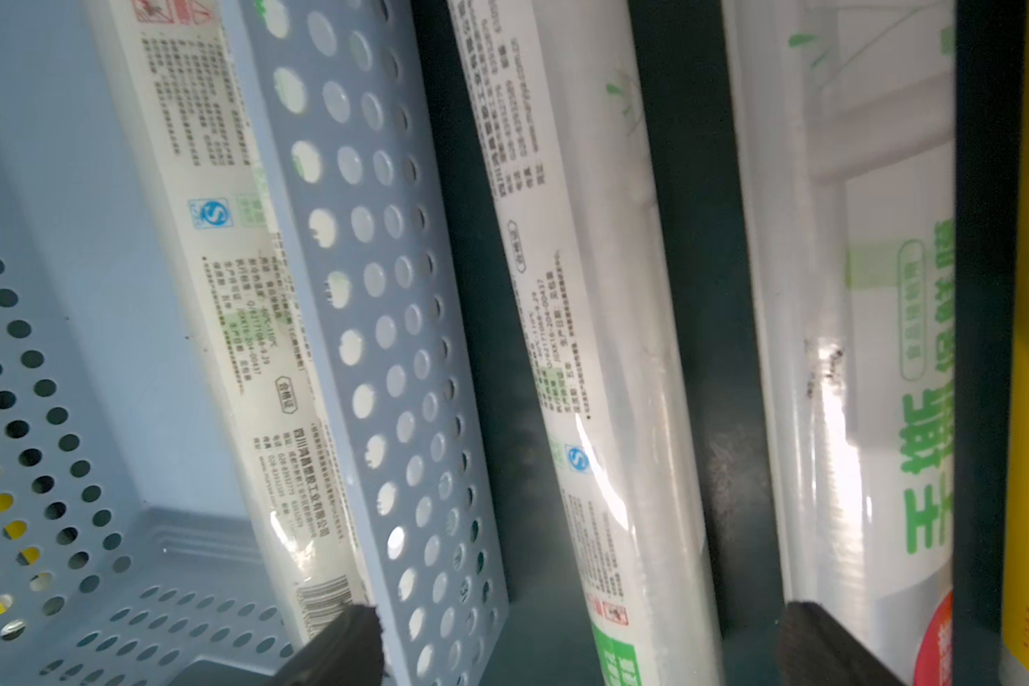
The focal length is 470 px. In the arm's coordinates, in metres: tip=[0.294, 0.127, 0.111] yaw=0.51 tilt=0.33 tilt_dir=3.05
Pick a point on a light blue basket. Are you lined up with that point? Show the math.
Light blue basket: at (122, 581)
Where the gripper would land: (635, 495)
Gap right in the image ≈ -0.292 m
Gap up in the image ≈ -0.110 m
Image right, in the arm's axes = (cos(yaw), sin(yaw)) = (cos(0.51), sin(0.51)) = (0.873, 0.488)
Image up, in the arm's axes = (-sin(yaw), cos(yaw)) = (-0.488, 0.873)
Move = gap right × image right + gap up × image up = -0.292 × (0.873, 0.488) + (-0.110) × (-0.488, 0.873) = (-0.201, -0.239) m
Target = tip + move = (0.294, 0.127) + (-0.201, -0.239) = (0.093, -0.112) m
Length of the move = √((-0.201)² + (-0.239)²) = 0.312 m
Lined up (within 0.02 m)? 0.312 ≥ 0.02, so no
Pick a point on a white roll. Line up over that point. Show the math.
White roll: at (540, 15)
Where the gripper would land: (635, 495)
Gap right in the image ≈ -0.028 m
Gap up in the image ≈ 0.121 m
Image right, in the arm's axes = (cos(yaw), sin(yaw)) = (cos(0.51), sin(0.51)) = (0.873, 0.488)
Image up, in the arm's axes = (-sin(yaw), cos(yaw)) = (-0.488, 0.873)
Move = gap right × image right + gap up × image up = -0.028 × (0.873, 0.488) + 0.121 × (-0.488, 0.873) = (-0.083, 0.092) m
Target = tip + move = (0.294, 0.127) + (-0.083, 0.092) = (0.211, 0.219) m
Length of the move = √((-0.083)² + 0.092²) = 0.124 m
Lined up already (within 0.02 m)? 0.124 ≥ 0.02, so no
